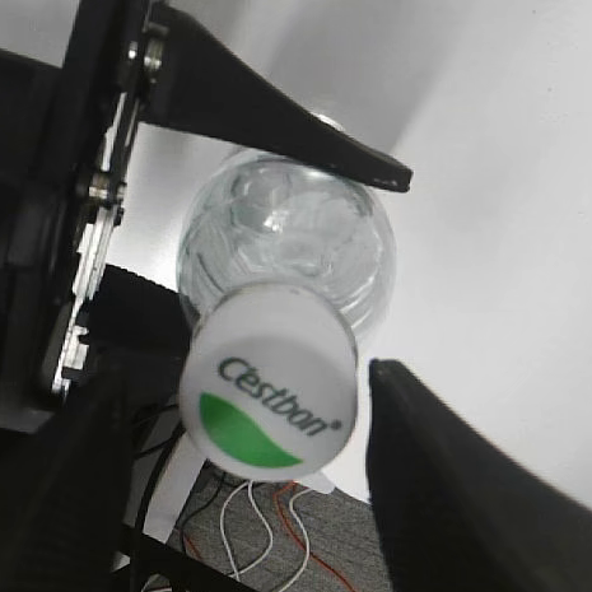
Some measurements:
The left-right offset of the cap with respect to the end effector is three millimetres right.
